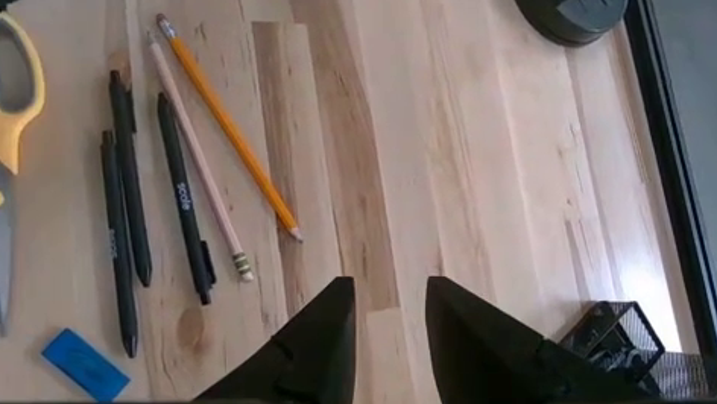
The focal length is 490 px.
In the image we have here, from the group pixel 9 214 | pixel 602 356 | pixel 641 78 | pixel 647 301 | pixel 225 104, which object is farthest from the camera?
pixel 641 78

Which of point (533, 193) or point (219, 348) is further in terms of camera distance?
point (533, 193)

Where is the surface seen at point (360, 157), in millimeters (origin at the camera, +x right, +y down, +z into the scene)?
(2, -35, 393)

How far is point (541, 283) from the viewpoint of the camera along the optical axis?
0.44m

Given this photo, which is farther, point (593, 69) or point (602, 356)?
point (593, 69)

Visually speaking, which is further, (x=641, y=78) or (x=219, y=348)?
(x=641, y=78)

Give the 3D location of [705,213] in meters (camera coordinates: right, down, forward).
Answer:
(1.315, 0.044, 1.880)

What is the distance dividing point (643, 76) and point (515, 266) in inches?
10.79

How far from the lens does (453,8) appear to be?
457 millimetres

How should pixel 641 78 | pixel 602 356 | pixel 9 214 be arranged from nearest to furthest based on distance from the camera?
1. pixel 9 214
2. pixel 602 356
3. pixel 641 78

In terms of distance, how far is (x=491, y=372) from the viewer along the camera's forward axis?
7.0cm

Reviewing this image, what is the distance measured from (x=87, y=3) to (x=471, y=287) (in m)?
0.35

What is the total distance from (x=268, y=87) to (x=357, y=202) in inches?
4.36

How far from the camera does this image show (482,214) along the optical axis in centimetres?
42.7

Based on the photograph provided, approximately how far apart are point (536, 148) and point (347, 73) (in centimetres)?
19.4

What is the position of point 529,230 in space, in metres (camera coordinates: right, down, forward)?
(0.152, 0.025, 0.444)

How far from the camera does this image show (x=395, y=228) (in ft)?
1.29

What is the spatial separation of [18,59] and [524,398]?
36.6 centimetres

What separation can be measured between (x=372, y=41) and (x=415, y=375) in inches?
10.71

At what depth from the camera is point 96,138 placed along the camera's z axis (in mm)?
322

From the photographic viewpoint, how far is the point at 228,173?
351 millimetres

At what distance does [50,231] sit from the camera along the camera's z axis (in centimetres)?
30.2

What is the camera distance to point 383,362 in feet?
1.21
